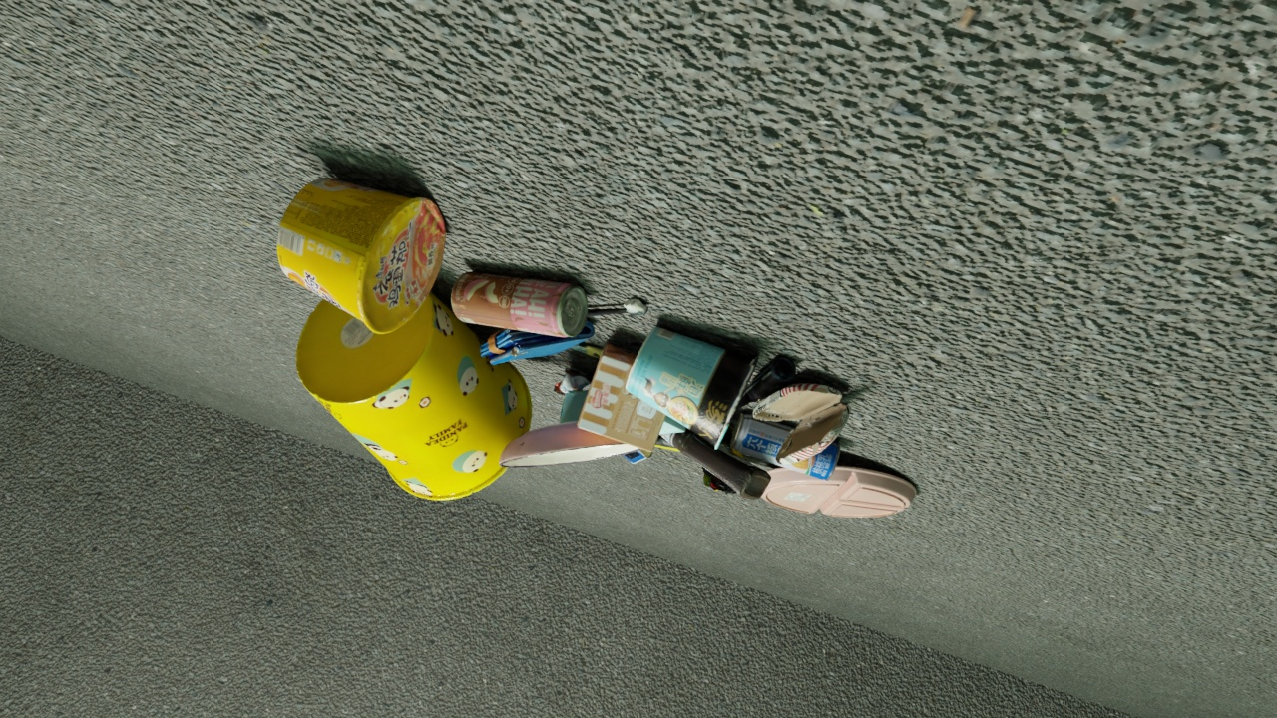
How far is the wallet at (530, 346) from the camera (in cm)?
108.9
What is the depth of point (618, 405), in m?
1.052
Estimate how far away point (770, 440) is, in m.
1.171
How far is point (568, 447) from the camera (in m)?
1.164
